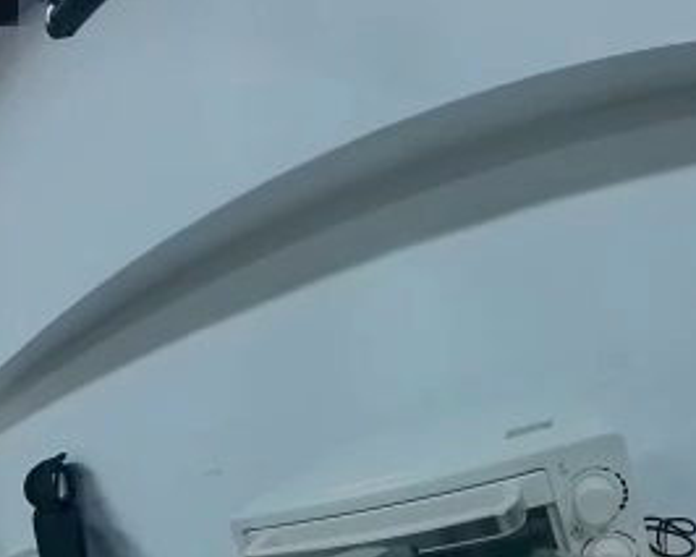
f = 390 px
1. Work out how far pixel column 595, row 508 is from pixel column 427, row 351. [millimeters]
about 497 millimetres
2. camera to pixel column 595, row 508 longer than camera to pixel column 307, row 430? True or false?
false
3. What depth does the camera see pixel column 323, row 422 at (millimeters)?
about 848 millimetres
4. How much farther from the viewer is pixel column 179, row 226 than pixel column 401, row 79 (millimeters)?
about 190 millimetres
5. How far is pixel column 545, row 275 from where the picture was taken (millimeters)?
about 675 millimetres
